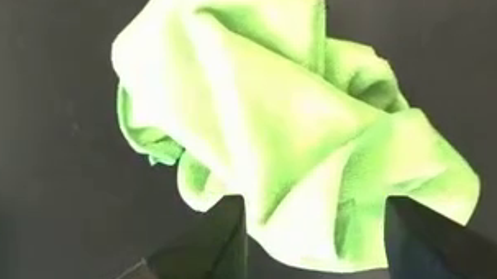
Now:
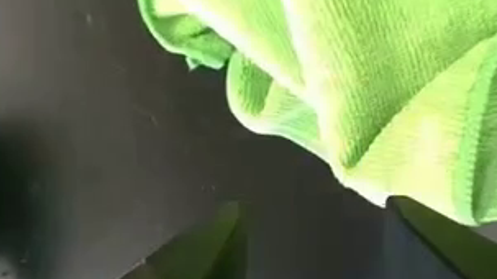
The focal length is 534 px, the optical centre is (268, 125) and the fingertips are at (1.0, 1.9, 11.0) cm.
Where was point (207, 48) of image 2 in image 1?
[166, 150]
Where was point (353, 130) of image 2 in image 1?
[264, 202]
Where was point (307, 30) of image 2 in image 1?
[237, 140]
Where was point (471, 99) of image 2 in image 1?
[332, 183]
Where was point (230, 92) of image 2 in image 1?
[180, 179]
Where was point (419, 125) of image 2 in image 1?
[302, 199]
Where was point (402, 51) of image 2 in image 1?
[293, 154]
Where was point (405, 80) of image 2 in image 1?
[295, 171]
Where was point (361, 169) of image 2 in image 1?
[268, 227]
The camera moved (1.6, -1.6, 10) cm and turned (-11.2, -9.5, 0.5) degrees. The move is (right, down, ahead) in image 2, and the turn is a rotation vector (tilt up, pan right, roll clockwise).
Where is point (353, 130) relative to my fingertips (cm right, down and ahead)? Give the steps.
In image 1: (264, 202)
Lens distortion: small
Without the rotation = (264, 202) rotated by (11.2, 9.5, -0.5) degrees = (353, 97)
Disparity in y = 97 - 130 = -33 px
Pixels from centre = 97 - 125 = -28 px
Depth = (focal length * move down - pixels from centre * move ahead) / disparity = (534 * (-1.6) - (-28) * 10) / (-33) = (-854.4 - (-280)) / (-33) = -574.4 / (-33) = 17.4 cm
Right of the camera = (x - centre x) * depth / focal length = (353 - 268) * 17.4 / 534 = 2.8 cm
Down from the camera = (y - centre y) * depth / focal length = (130 - 125) * 17.4 / 534 = 0.2 cm
Offset = (right, down, depth) - fingertips = (2.8, 0.2, 17.4) - (1.0, 1.9, 11.0) = (1.8, -1.7, 6.4) cm
Is that point where the fingertips would close? no
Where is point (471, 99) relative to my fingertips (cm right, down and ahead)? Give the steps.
In image 1: (332, 183)
Lens distortion: small
Without the rotation = (332, 183) rotated by (11.2, 9.5, -0.5) degrees = (425, 77)
Disparity in x = 425 - 471 = -46 px
Pixels from centre = 425 - 268 = 157 px
Depth = (focal length * move right - pixels from centre * move ahead) / disparity = (534 * 1.6 - 157 * 10) / (-46) = (854.4 - 1570) / (-46) = -715.6 / (-46) = 15.6 cm
Right of the camera = (x - centre x) * depth / focal length = (471 - 268) * 15.6 / 534 = 5.9 cm
Down from the camera = (y - centre y) * depth / focal length = (99 - 125) * 15.6 / 534 = -0.8 cm
Offset = (right, down, depth) - fingertips = (5.9, -0.8, 15.6) - (1.0, 1.9, 11.0) = (4.9, -2.7, 4.6) cm
Is that point where the fingertips would close? no
